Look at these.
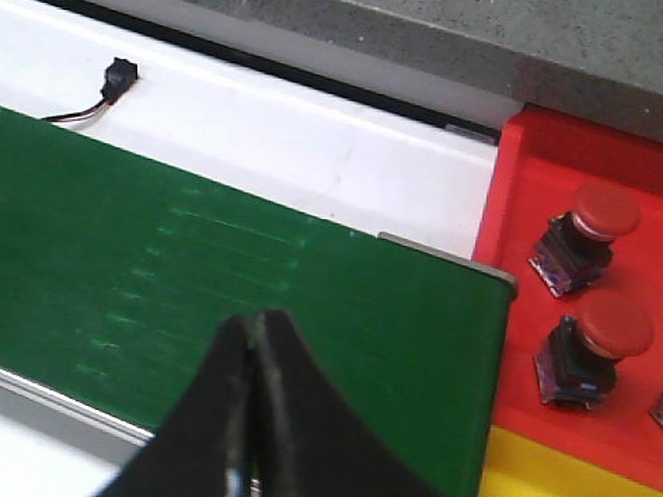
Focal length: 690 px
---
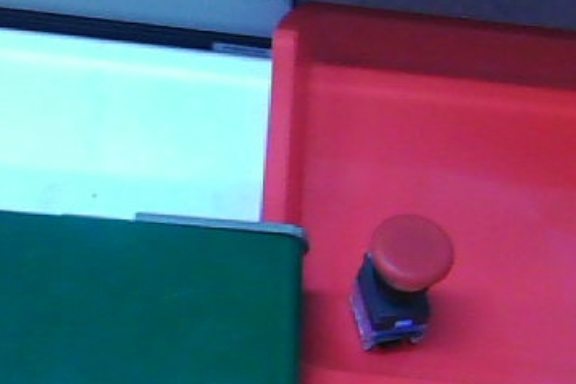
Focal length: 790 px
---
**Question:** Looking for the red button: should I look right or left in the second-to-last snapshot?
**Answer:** right

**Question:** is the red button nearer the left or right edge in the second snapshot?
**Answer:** right

